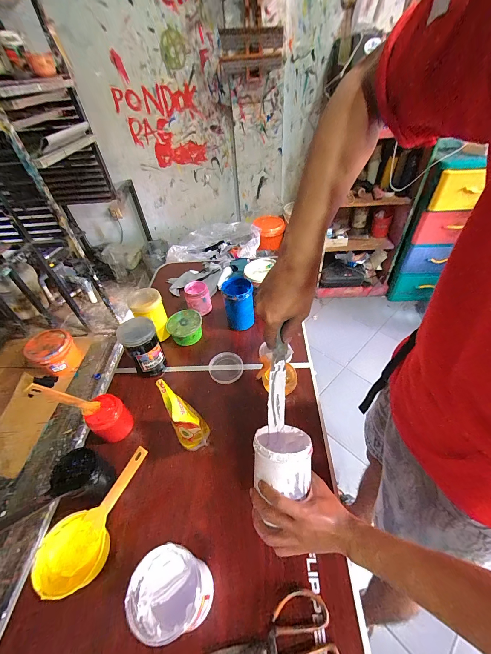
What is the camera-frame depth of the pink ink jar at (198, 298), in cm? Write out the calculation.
Edges: (201, 281), (201, 316)
True size parallel to the image plane ≈ 12.5 cm
Apparent size = 316 − 281 = 35 px
Focal length ≈ 270 px
Depth = focal length × true size ÷ apparent size = 270 × 12.5 ÷ 35 = 96.4 cm
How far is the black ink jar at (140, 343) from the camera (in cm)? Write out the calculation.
Edges: (131, 318), (150, 376)
True size parallel to the image plane ≈ 17.4 cm
Apparent size = √((150 − 131)² + (376 − 318)²) = 61 px
Depth = focal length × true size ÷ apparent size = 270 × 17.4 ÷ 61 = 77.0 cm
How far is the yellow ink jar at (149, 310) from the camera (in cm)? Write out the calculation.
Edges: (138, 289), (167, 339)
True size parallel to the image plane ≈ 18.3 cm
Apparent size = √((167 − 138)² + (339 − 289)²) = 58 px
Depth = focal length × true size ÷ apparent size = 270 × 18.3 ÷ 58 = 85.2 cm
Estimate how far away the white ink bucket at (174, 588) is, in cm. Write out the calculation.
Edges: (168, 542), (168, 644)
True size parallel to the image plane ≈ 15.6 cm
Apparent size = 644 − 542 = 102 px
Depth = focal length × true size ÷ apparent size = 270 × 15.6 ÷ 102 = 41.3 cm
